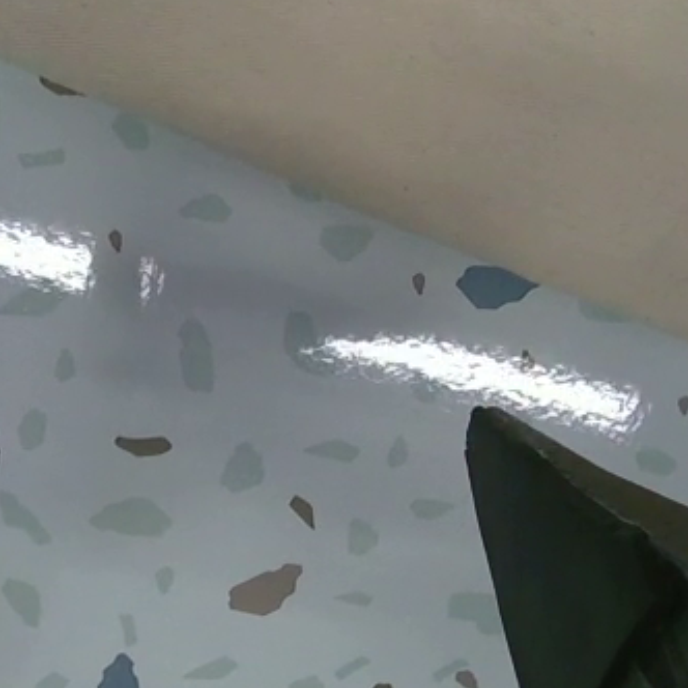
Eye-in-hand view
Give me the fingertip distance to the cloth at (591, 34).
Approximately 114 millimetres.
